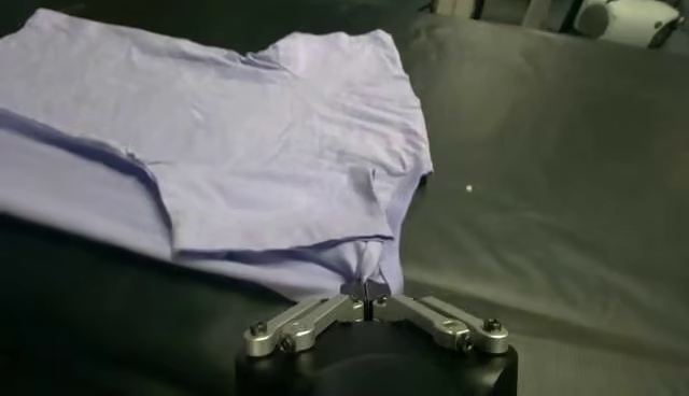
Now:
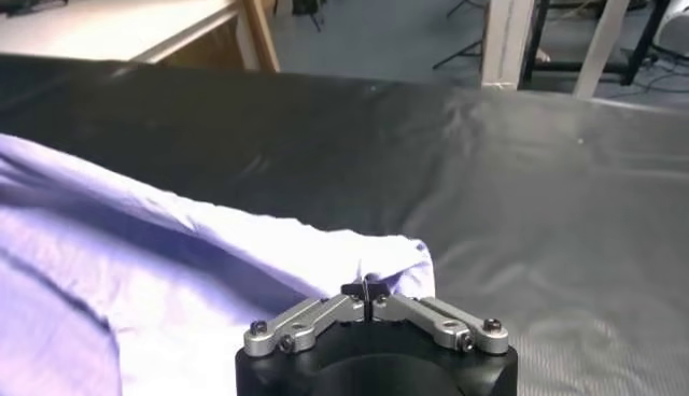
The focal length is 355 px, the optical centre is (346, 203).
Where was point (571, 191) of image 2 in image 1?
[514, 92]
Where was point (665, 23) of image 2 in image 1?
[585, 7]
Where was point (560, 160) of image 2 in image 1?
[507, 71]
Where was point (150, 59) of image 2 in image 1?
out of view
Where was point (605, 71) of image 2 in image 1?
hidden
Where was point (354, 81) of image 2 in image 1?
out of view
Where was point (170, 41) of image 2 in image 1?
out of view
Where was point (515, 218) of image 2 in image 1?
[472, 108]
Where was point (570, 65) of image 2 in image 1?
hidden
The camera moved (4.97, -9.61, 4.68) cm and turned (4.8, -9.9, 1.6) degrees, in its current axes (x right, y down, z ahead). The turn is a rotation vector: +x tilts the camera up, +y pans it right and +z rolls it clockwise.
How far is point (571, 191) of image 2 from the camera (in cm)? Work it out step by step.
Same point in image 1: (514, 92)
Lens distortion: small
Corrected for the turn = (514, 92) rotated by (-4.8, 9.9, -1.6) degrees = (588, 108)
Disparity in y = 108 - 191 = -83 px
Pixels from centre = 108 - 203 = -95 px
Depth = (focal length × move down - pixels from centre × move ahead) / disparity = (355 × (-9.61) - (-95) × 4.68) / (-83) = (-3411.55 - (-444.6)) / (-83) = -2966.95 / (-83) = 35.7 cm
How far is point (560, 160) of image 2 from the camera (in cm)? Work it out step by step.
Same point in image 1: (507, 71)
Lens distortion: small
Corrected for the turn = (507, 71) rotated by (-4.8, 9.9, -1.6) degrees = (578, 87)
Disparity in y = 87 - 160 = -73 px
Pixels from centre = 87 - 203 = -116 px
Depth = (focal length × move down - pixels from centre × move ahead) / disparity = (355 × (-9.61) - (-116) × 4.68) / (-73) = (-3411.55 - (-542.88)) / (-73) = -2868.67 / (-73) = 39.3 cm
